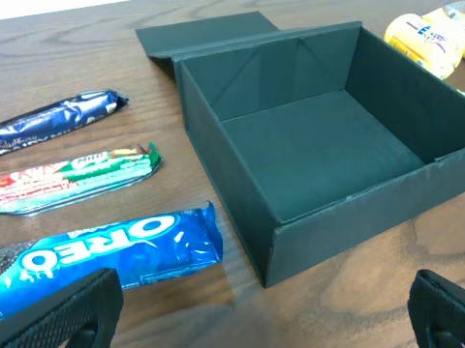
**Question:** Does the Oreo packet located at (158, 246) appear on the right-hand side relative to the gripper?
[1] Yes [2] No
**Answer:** 2

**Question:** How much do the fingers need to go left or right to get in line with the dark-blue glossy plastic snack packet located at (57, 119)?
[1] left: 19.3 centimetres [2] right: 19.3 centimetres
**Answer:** 1

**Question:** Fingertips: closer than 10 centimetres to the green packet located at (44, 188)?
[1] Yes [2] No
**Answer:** 2

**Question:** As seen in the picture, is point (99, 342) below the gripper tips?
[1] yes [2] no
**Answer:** 1

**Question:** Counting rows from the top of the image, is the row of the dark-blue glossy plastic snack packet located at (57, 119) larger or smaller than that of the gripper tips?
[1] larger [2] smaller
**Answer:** 2

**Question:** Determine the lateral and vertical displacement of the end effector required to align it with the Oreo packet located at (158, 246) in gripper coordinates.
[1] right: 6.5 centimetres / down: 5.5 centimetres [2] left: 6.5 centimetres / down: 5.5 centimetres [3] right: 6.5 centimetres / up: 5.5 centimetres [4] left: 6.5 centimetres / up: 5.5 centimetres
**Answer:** 2

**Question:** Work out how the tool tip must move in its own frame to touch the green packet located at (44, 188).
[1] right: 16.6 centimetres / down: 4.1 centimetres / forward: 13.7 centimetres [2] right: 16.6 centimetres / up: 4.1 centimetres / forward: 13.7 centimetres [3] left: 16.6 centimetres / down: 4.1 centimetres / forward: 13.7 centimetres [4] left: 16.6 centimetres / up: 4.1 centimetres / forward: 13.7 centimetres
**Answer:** 3

